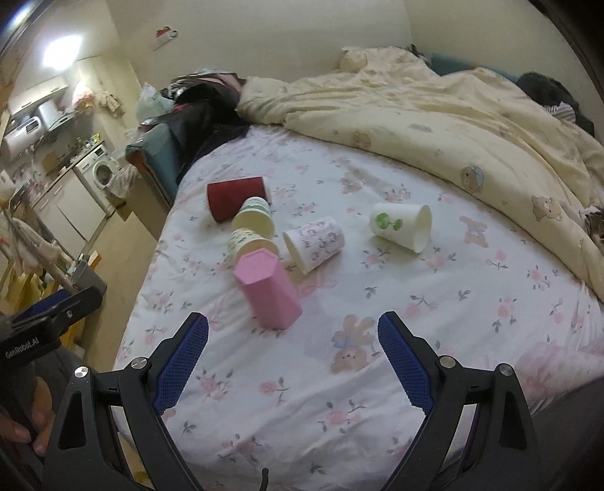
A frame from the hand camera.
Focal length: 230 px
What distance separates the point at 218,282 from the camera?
approx. 14.5 in
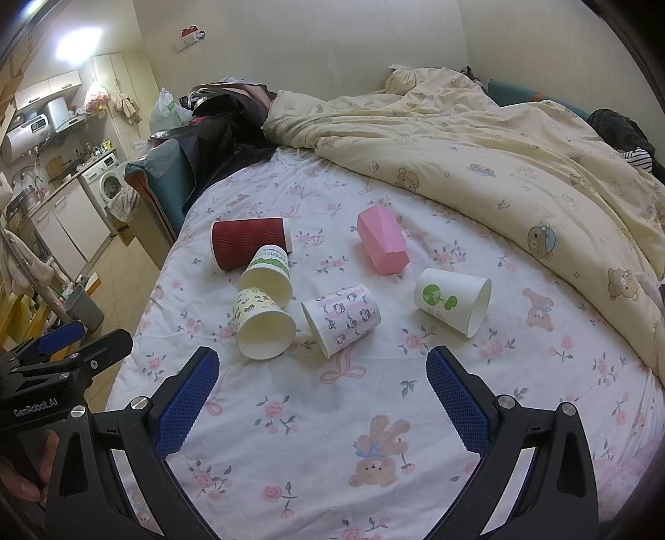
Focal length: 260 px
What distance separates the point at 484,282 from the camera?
approx. 9.2 in
